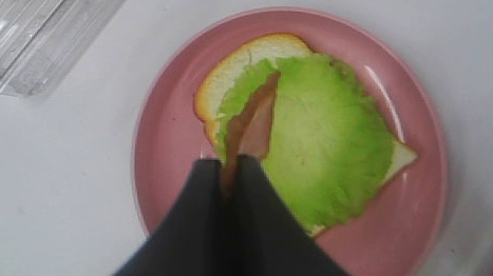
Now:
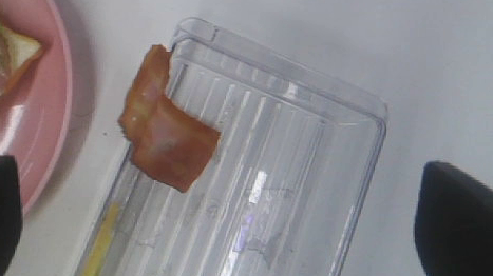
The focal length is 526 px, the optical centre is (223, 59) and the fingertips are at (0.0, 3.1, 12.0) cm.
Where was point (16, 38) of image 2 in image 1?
[398, 144]
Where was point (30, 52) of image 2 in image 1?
[407, 157]
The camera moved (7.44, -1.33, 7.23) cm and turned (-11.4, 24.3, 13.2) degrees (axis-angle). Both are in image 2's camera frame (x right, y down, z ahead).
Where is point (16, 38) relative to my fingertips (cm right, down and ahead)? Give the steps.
Match in image 1: (398, 144)
Lens distortion: small
Without the rotation = (398, 144) rotated by (11.4, -24.3, -13.2) degrees = (171, 22)
Parallax in x = 171 − 16 = 155 px
Pixels from centre = 171 − 223 = -52 px
Depth = (focal length × move right − pixels from centre × move ahead) ÷ parallax = (526 × 7.44 − (-52) × 7.23) ÷ 155 = (3913.44 − (-375.96)) ÷ 155 = 4289.4 ÷ 155 = 27.7 cm
Right of the camera = (x − centre x) × depth ÷ focal length = (16 − 223) × 27.7 ÷ 526 = -10.9 cm
Down from the camera = (y − centre y) × depth ÷ focal length = (38 − 59) × 27.7 ÷ 526 = -1.1 cm
Offset = (right, down, depth) − fingertips = (-10.9, -1.1, 27.7) − (0.0, 3.1, 12.0) = (-10.9, -4.2, 15.7) cm
Between the fingers? no
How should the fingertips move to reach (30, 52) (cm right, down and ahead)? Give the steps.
Match in image 1: (407, 157)
Lens distortion: small
Without the rotation = (407, 157) rotated by (11.4, -24.3, -13.2) degrees = (182, 32)
Parallax in x = 182 − 30 = 152 px
Pixels from centre = 182 − 223 = -41 px
Depth = (focal length × move right − pixels from centre × move ahead) ÷ parallax = (526 × 7.44 − (-41) × 7.23) ÷ 152 = (3913.44 − (-296.43)) ÷ 152 = 4209.87 ÷ 152 = 27.7 cm
Right of the camera = (x − centre x) × depth ÷ focal length = (30 − 223) × 27.7 ÷ 526 = -10.2 cm
Down from the camera = (y − centre y) × depth ÷ focal length = (52 − 59) × 27.7 ÷ 526 = -0.4 cm
Offset = (right, down, depth) − fingertips = (-10.2, -0.4, 27.7) − (0.0, 3.1, 12.0) = (-10.2, -3.5, 15.7) cm
Between the fingers? no
